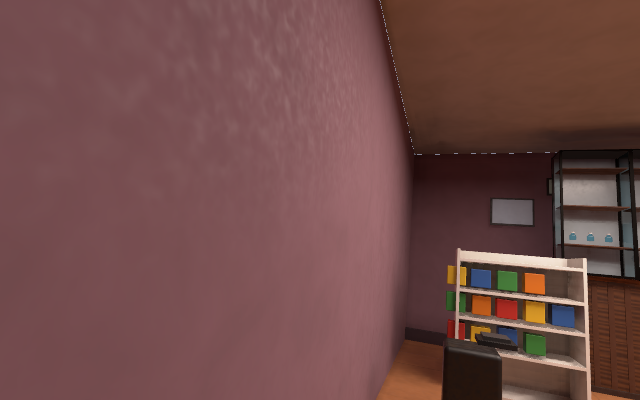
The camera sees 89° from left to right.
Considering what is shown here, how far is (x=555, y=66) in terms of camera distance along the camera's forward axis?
3101mm

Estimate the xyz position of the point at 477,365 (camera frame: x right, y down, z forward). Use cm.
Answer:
(114.9, 120.7, 239.4)

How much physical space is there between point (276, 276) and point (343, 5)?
138.7 centimetres

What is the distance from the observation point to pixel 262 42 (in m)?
0.94

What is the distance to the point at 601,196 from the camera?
4243mm

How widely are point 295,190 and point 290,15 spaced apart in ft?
1.95

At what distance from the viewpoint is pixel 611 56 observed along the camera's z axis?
113.72 inches

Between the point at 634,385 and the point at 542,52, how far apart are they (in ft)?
12.39

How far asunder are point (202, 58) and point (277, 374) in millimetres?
985

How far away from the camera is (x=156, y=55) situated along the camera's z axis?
60.2 cm

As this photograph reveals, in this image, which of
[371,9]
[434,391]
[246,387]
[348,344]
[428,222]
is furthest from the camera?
[428,222]

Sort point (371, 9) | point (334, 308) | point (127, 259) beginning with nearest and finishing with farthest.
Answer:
point (127, 259) < point (334, 308) < point (371, 9)

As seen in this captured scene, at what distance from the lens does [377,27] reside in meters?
2.47

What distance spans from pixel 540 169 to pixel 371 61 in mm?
4371

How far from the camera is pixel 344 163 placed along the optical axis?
1769mm

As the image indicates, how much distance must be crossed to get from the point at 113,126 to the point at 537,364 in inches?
172.81

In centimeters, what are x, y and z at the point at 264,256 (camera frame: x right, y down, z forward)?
(-16.9, 17.2, 99.8)

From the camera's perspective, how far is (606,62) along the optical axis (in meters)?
2.97

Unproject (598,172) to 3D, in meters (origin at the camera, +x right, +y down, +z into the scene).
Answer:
(3.558, -0.351, 4.192)

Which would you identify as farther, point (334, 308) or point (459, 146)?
point (459, 146)

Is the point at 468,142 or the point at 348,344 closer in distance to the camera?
the point at 348,344

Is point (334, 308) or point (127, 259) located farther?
point (334, 308)

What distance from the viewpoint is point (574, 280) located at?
3.35 m
